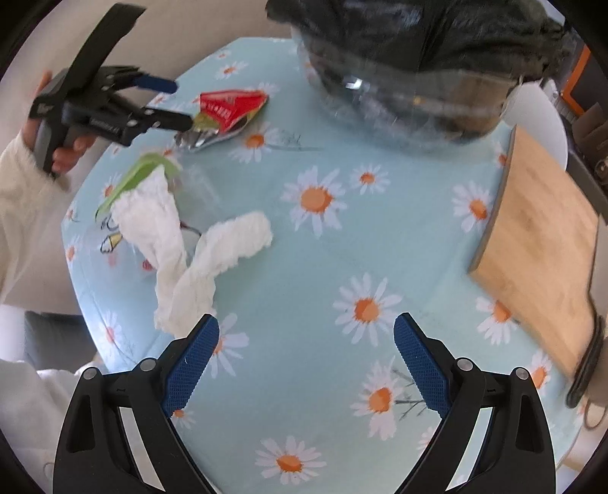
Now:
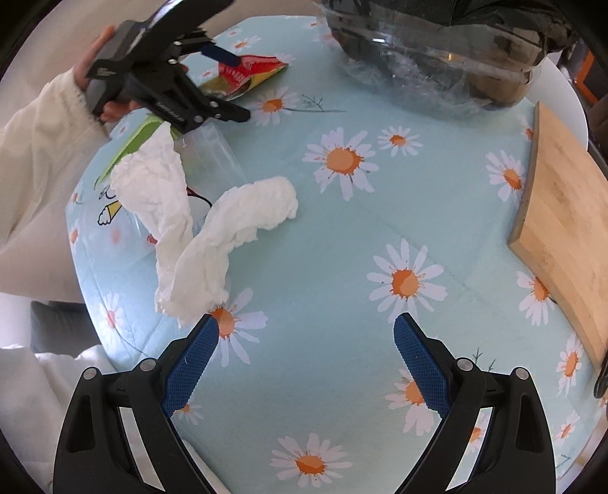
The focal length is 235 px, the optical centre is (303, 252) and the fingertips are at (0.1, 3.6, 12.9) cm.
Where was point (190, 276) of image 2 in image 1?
[185, 299]
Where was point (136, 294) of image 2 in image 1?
[134, 313]
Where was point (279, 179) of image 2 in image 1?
[257, 215]
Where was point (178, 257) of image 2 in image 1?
[175, 285]
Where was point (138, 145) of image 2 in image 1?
[136, 184]
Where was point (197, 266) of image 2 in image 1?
[190, 291]
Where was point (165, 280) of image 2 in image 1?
[164, 303]
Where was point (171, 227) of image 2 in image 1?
[169, 259]
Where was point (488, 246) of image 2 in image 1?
[448, 275]
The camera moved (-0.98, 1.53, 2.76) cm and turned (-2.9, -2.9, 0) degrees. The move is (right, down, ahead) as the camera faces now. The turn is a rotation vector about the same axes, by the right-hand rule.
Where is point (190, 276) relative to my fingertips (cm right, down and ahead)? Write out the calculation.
In image 1: (185, 299)
Lens distortion: too large to triangulate
Depth ≈ 13.2 cm
Right of the camera ≈ -6.9 cm
Down from the camera ≈ 1.4 cm
From the fingertips = (right, down, depth) - fingertips = (-6.9, 1.4, 13.2) - (0.1, 3.6, 12.9) = (-7.0, -2.2, 0.3) cm
Is that point where the fingertips would close? no
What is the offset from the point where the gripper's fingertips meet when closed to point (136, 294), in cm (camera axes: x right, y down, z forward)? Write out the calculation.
In image 1: (134, 313)
Lens distortion: too large to triangulate
Depth ≈ 18.6 cm
Right of the camera ≈ -16.4 cm
Down from the camera ≈ 4.1 cm
From the fingertips = (right, down, depth) - fingertips = (-16.4, 4.1, 18.6) - (0.1, 3.6, 12.9) = (-16.5, 0.5, 5.7) cm
Is that point where the fingertips would close? no
